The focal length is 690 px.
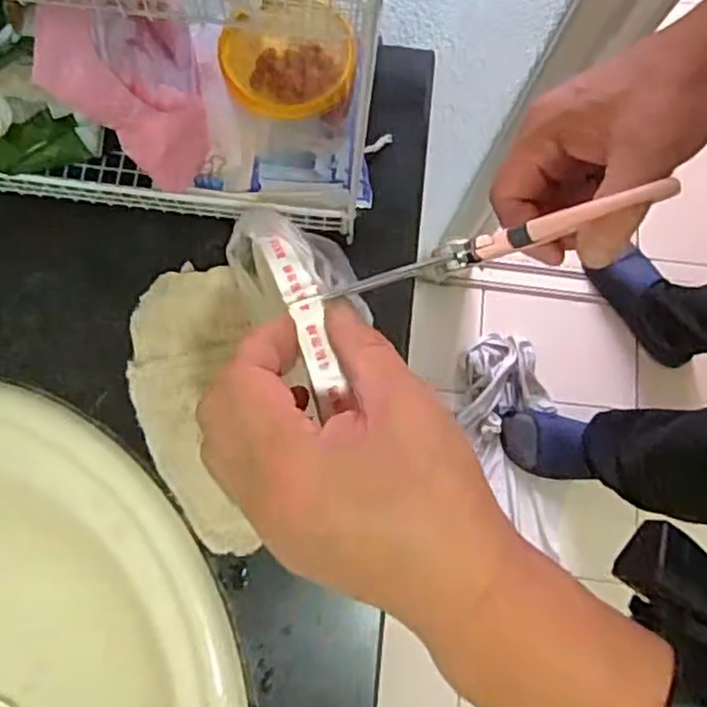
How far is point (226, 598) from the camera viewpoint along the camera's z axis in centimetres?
47.7

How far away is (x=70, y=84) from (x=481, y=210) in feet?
2.08

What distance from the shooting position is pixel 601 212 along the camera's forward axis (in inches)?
12.44

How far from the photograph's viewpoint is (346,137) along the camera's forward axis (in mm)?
465

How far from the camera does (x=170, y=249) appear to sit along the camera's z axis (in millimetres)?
510

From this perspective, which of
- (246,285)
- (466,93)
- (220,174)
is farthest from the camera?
(466,93)

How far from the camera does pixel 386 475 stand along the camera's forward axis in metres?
0.27

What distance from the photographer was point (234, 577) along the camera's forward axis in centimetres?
48.0

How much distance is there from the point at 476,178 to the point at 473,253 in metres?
0.53

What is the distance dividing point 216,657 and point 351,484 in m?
0.26

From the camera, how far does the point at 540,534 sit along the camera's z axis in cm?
118.4

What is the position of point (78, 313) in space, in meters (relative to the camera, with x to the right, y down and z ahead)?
(-0.204, -0.032, 0.510)

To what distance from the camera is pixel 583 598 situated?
11.10 inches

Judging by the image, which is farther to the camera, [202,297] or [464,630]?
[202,297]

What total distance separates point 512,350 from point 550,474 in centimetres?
22.6

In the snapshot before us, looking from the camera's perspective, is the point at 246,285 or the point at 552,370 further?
the point at 552,370

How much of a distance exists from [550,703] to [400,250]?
0.33 metres

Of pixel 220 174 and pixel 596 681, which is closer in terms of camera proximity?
pixel 596 681

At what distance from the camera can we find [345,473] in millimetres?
269

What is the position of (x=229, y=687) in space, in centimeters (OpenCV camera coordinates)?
(-7.8, 20.6, 46.2)

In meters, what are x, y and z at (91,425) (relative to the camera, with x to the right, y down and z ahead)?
(-0.180, 0.047, 0.480)

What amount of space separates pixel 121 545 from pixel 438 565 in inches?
10.63

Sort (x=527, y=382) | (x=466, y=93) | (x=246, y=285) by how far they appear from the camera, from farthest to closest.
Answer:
(x=527, y=382), (x=466, y=93), (x=246, y=285)
